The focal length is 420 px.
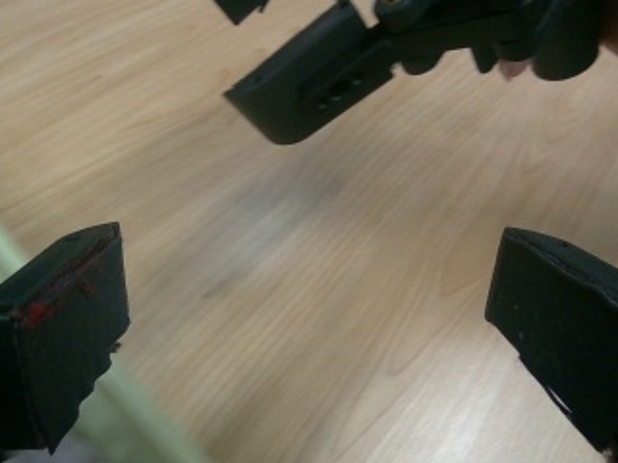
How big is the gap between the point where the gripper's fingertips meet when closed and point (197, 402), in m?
0.115

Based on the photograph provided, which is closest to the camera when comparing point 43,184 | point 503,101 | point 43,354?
point 43,354

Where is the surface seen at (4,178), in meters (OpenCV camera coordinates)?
(-0.185, -0.032, 0.237)

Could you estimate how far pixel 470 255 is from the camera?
26.2 cm

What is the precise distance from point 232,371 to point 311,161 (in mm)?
149

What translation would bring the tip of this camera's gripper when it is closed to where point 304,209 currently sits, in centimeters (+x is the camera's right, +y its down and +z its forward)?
(-0.2, -2.1, 14.8)

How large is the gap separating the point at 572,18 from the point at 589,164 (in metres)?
0.204

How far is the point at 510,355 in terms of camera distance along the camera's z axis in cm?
22.9

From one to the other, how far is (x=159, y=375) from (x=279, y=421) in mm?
60

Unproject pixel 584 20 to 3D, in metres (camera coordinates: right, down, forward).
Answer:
(0.097, -0.075, 0.158)

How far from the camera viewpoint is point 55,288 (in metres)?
0.063

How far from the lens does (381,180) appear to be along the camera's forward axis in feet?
0.939

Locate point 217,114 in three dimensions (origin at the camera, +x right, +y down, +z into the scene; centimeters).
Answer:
(-6.6, -8.4, 29.6)

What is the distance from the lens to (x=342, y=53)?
105 mm

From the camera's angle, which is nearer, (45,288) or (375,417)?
(45,288)

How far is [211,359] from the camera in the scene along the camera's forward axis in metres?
0.200

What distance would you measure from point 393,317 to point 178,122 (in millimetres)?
192

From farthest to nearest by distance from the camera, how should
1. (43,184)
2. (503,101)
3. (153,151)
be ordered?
1. (503,101)
2. (153,151)
3. (43,184)

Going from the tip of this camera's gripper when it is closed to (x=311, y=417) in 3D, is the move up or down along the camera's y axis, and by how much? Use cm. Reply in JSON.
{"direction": "down", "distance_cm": 7.9}

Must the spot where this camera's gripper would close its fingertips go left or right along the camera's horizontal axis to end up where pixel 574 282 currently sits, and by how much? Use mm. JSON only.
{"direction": "right", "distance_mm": 46}

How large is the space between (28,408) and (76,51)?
33.8 cm

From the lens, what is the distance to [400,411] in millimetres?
203

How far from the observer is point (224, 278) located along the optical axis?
0.226 m

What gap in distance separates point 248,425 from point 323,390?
0.039 m

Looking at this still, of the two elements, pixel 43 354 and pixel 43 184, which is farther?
pixel 43 184

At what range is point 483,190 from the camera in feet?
0.969

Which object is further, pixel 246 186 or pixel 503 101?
pixel 503 101
